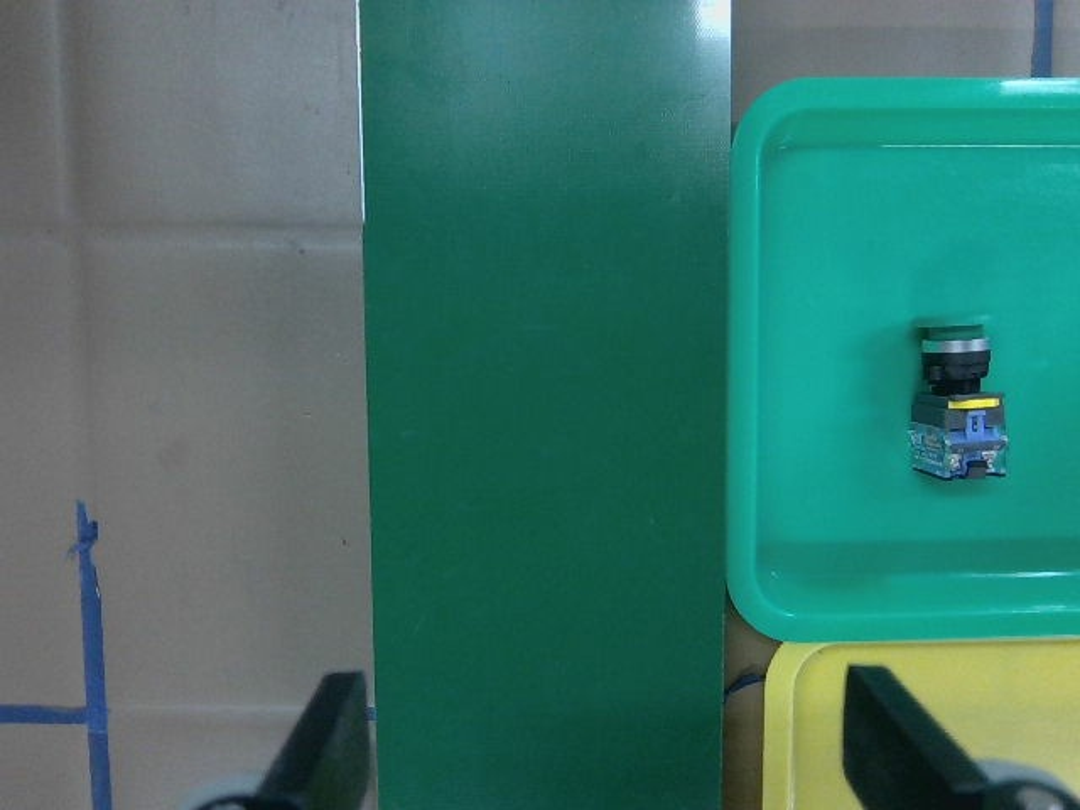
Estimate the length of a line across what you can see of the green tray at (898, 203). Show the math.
Actual size ≈ 26.1 cm
Edge pixels: (903, 80), (903, 637)
Apparent size = 637 - 80 = 557 px
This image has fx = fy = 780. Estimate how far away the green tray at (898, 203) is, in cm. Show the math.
Distance = focal length × actual size / apparent size = 780 × 26.1 / 557 = 36.5 cm
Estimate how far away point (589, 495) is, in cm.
32.5
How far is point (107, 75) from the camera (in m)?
0.376
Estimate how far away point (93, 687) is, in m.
0.404
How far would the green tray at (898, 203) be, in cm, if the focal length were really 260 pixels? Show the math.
Distance = focal length × actual size / apparent size = 260 × 26.1 / 557 = 12.2 cm
